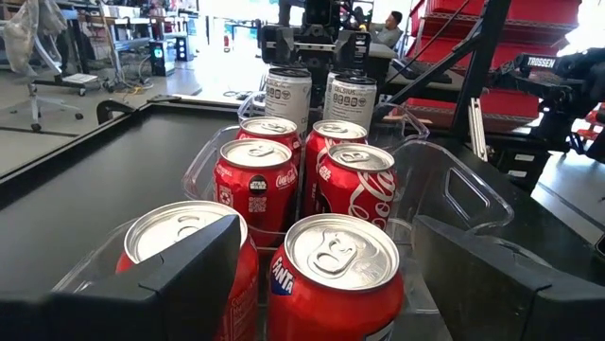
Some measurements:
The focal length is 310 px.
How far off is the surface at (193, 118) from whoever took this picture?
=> ~69.2 cm
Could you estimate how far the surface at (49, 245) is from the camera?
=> ~30.0 cm
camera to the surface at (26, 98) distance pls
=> ~317.8 cm
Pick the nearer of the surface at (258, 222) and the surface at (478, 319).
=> the surface at (478, 319)
